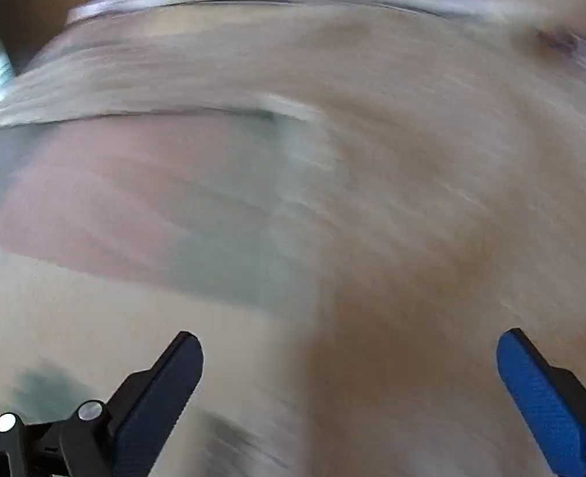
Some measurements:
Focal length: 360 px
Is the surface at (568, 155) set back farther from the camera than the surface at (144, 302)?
Yep
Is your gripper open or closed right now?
My gripper is open, with its two fingers spread wide apart.
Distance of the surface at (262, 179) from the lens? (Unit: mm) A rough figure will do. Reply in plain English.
203 mm from the camera.
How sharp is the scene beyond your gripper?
Very blurry, apparently from motion
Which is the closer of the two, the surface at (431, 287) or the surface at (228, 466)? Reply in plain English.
The surface at (228, 466) is closest.
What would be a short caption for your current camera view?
Rumpled fabric between gripper fingers
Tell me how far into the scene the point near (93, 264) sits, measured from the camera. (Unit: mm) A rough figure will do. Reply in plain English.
Depth: 180 mm.
